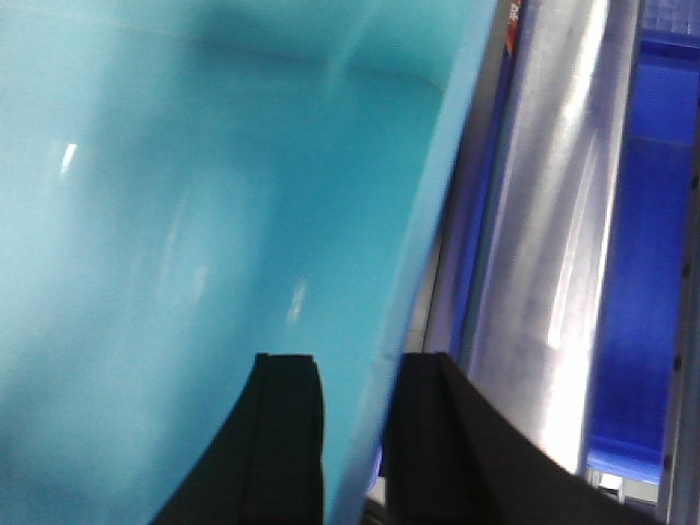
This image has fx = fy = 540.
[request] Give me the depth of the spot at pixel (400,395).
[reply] I'd say 10.2cm.
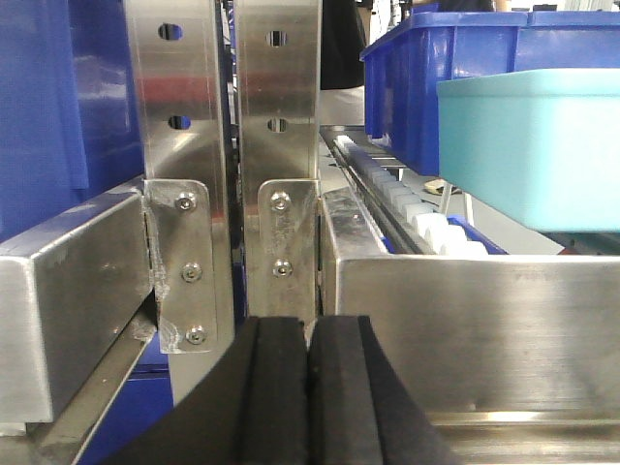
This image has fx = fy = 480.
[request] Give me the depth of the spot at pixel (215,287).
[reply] I'd say 32.1cm.
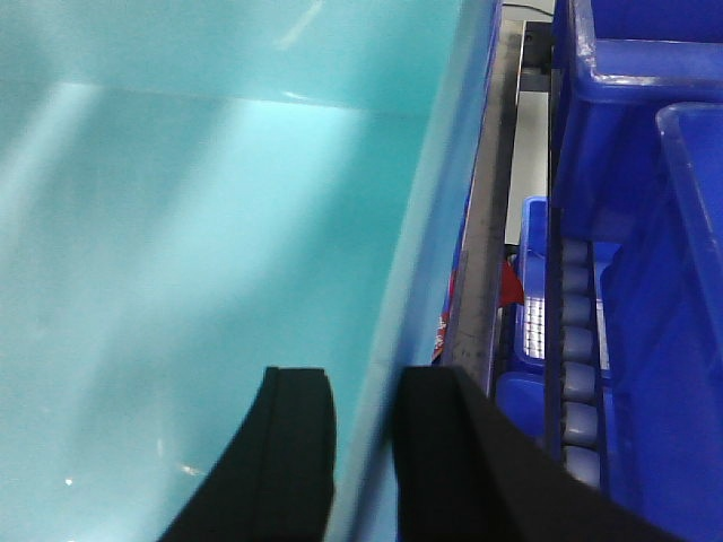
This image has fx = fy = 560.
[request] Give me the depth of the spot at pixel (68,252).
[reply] I'd say 22.1cm.
